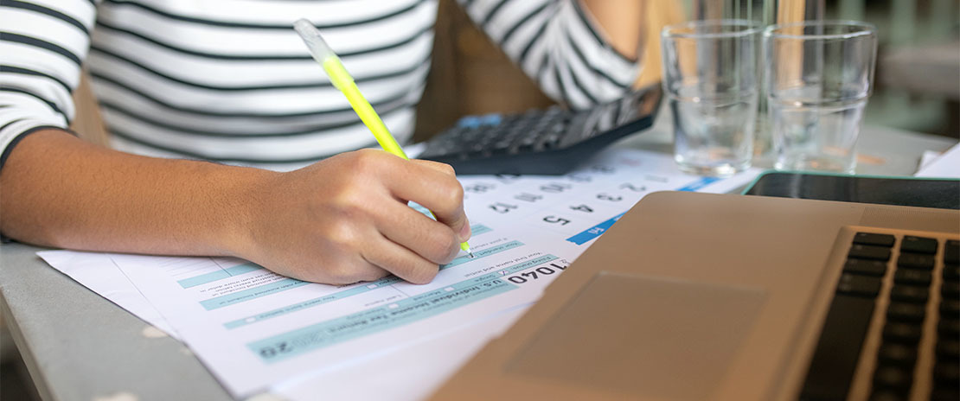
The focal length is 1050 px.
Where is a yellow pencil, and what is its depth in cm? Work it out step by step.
Location: (351, 93)
Edge pixels: (297, 20), (472, 256)
Apparent size = √((472 - 297)² + (256 - 20)²) = 294 px
True size ≈ 15.0 cm
Distance = focal length · true size / apparent size = 1050 · 15.0 / 294 = 53.6 cm
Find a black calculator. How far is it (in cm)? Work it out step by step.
Location: (541, 136)
Edge pixels: (419, 157), (655, 113)
Apparent size = √((655 - 419)² + (157 - 113)²) = 240 px
True size ≈ 15.8 cm
Distance = focal length · true size / apparent size = 1050 · 15.8 / 240 = 69.1 cm
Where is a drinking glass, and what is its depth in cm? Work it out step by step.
Location: (713, 92)
Edge pixels: (710, 21), (714, 175)
Apparent size = √((714 - 710)² + (175 - 21)²) = 154 px
True size ≈ 9.6 cm
Distance = focal length · true size / apparent size = 1050 · 9.6 / 154 = 65.5 cm
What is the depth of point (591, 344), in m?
0.398
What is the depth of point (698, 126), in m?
0.669
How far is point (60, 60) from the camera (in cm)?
64.8
